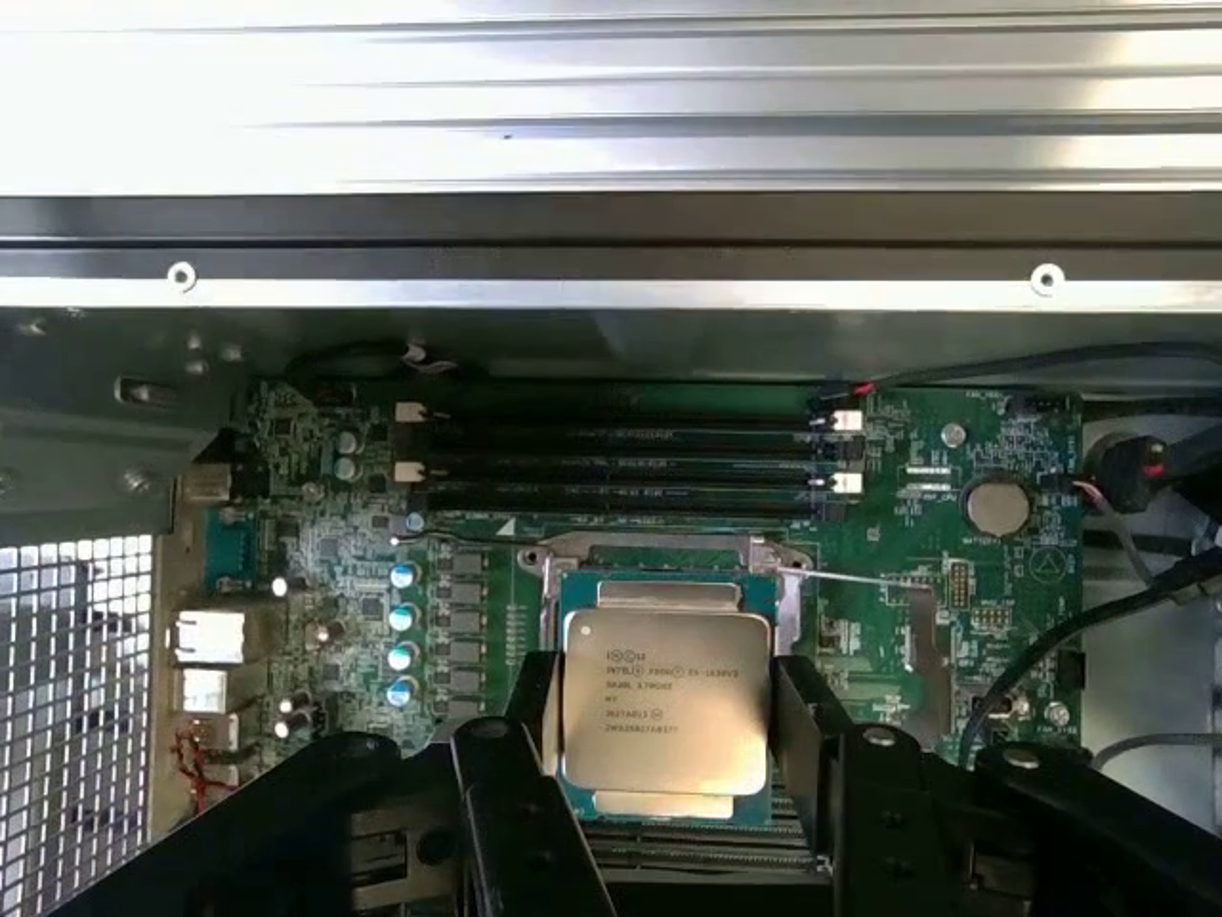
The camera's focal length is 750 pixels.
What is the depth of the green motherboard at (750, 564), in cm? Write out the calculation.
Physical size ≈ 30.6 cm
Endpoints: (206, 574), (1079, 559)
Apparent size = √((1079 − 206)² + (574 − 559)²) = 873 px
Distance = focal length × physical size / apparent size = 750 × 30.6 / 873 = 26.3 cm
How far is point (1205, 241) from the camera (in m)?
0.111
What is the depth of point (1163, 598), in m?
0.219
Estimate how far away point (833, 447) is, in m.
0.248
